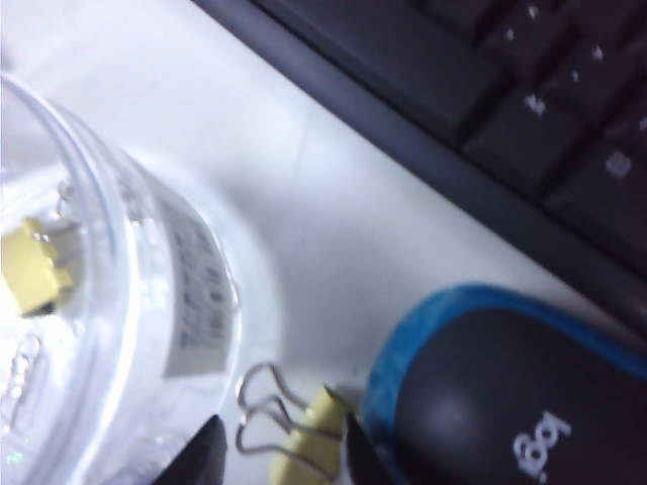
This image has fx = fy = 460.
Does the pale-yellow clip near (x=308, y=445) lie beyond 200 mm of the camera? No.
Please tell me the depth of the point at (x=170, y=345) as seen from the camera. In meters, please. 0.087 m.
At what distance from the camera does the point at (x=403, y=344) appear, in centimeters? 10.6 cm.
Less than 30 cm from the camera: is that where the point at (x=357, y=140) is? Yes.
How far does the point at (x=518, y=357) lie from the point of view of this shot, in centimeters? 9.3 cm.
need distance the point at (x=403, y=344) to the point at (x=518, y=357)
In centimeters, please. 2.5 cm.
